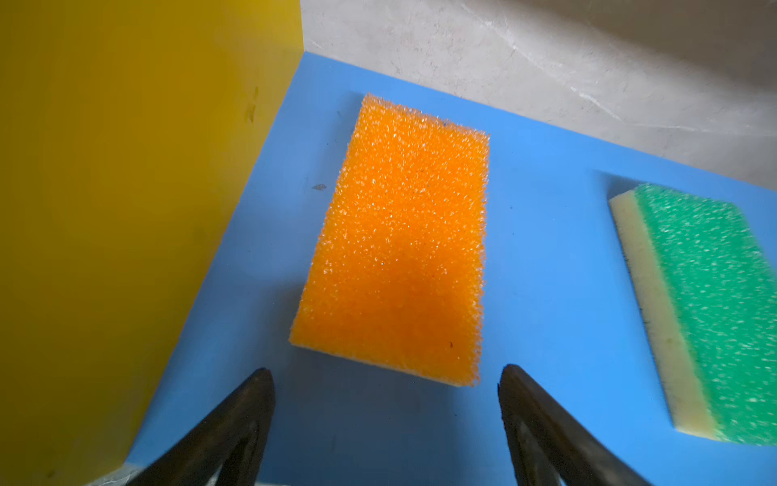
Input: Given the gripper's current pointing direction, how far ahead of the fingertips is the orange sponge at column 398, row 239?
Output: 3.7 cm
